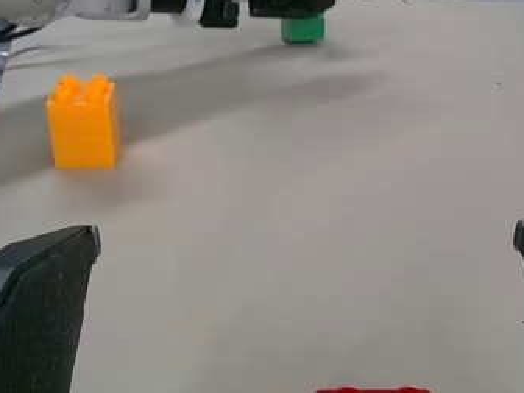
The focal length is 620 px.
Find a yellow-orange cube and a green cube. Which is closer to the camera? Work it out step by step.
Yellow-orange cube: at (81, 109), depth ≈ 31.3 cm
Green cube: at (297, 30), depth ≈ 51.3 cm
Compare the depths: 31.3 < 51.3
Answer: yellow-orange cube
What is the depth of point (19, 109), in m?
0.41
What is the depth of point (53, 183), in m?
0.33
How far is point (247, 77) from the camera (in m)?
0.48
